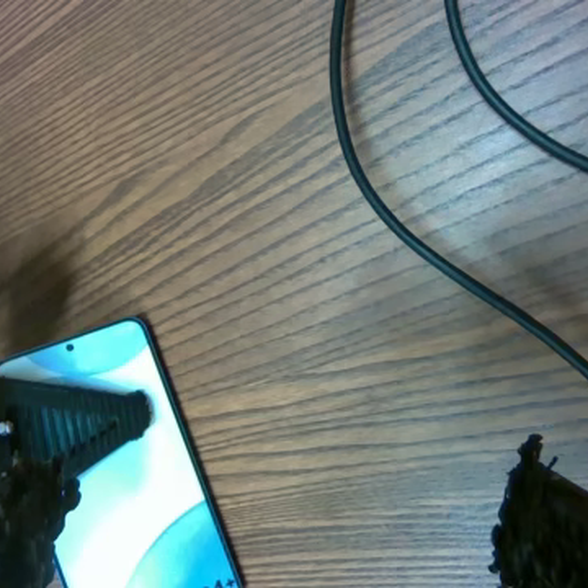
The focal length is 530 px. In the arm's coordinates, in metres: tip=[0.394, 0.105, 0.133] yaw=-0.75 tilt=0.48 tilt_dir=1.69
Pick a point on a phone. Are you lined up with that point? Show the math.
Phone: pixel (141, 539)
Where the gripper would land: (412, 336)
Offset right in the image ≈ -0.137 m
Offset up in the image ≈ -0.119 m
Image right, in the arm's axes = (cos(yaw), sin(yaw)) = (cos(-0.75), sin(-0.75)) = (0.732, -0.682)
Image up, in the arm's axes = (-sin(yaw), cos(yaw)) = (0.682, 0.732)
Move = offset right * image right + offset up * image up = -0.137 * (0.732, -0.682) + (-0.119) * (0.682, 0.732) = (-0.181, 0.006) m
Goal = tip + move = (0.394, 0.105) + (-0.181, 0.006) = (0.213, 0.111) m
Distance to move = sqrt((-0.181)^2 + 0.006^2) = 0.181 m
Lined up (within 0.02 m)? 0.181 >= 0.02, so no
